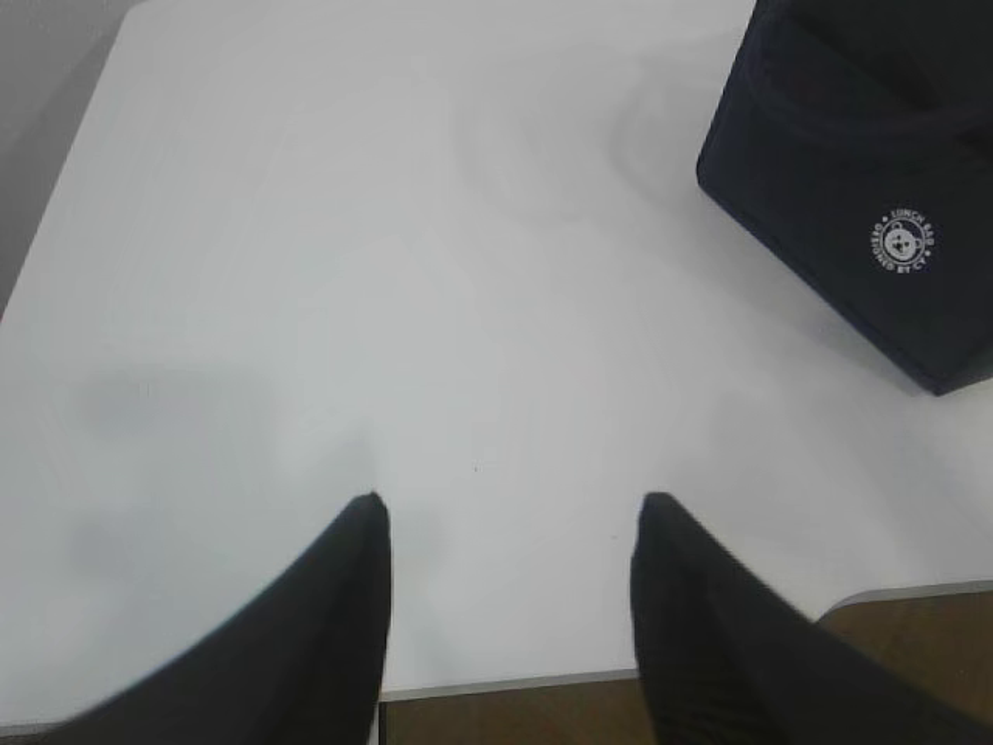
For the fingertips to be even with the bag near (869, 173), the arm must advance 294 millimeters.
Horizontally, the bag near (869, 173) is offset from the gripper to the right.
